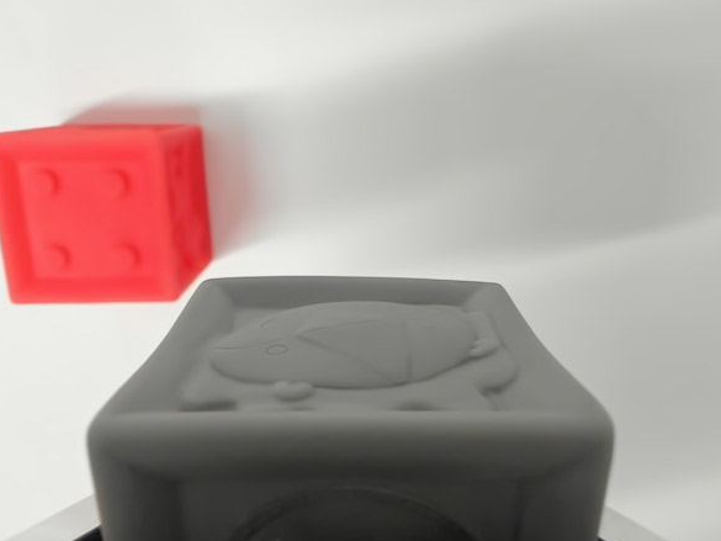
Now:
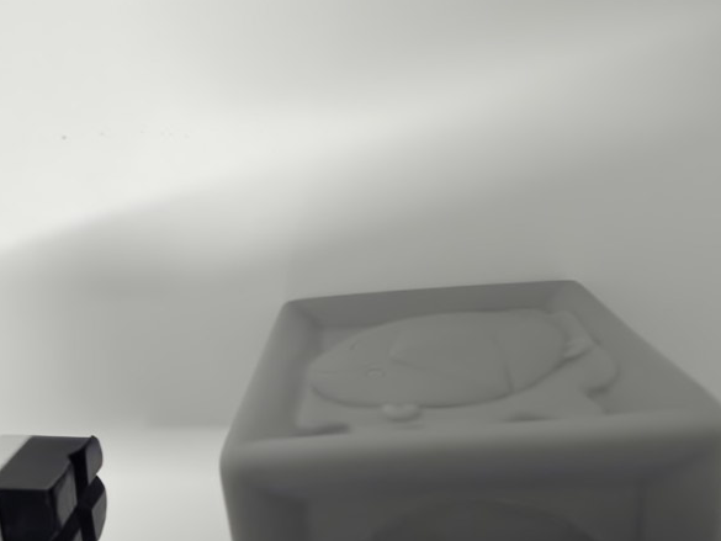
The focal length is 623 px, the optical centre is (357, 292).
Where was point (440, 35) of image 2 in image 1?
out of view
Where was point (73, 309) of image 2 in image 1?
[676, 320]
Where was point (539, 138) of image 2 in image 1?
out of view
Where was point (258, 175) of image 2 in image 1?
out of view
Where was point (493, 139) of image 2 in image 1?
out of view
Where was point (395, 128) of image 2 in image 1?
out of view
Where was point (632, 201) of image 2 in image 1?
out of view
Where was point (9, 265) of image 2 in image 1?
[655, 300]
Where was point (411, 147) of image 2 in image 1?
out of view
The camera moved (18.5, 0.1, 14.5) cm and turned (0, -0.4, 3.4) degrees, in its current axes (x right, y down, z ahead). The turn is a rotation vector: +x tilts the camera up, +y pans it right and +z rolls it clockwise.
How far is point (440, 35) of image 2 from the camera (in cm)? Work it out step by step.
Match in image 1: out of view, so can't triangulate
Depth: about 10.0 cm
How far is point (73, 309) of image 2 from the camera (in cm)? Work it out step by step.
Match in image 1: (676, 320)
Lens distortion: small
With the camera's turn undone = (676, 320) rotated by (0, 0.4, -3.4) degrees = (683, 301)
Disparity in x = 683 - 73 = 610 px
Pixels from centre = 683 - 357 = 326 px
Depth = (focal length * move right - pixels from centre * move ahead) / disparity = (623 * 18.5 - 326 * 14.5) / 610 = (11525.5 - 4727) / 610 = 6798.5 / 610 = 11.1 cm
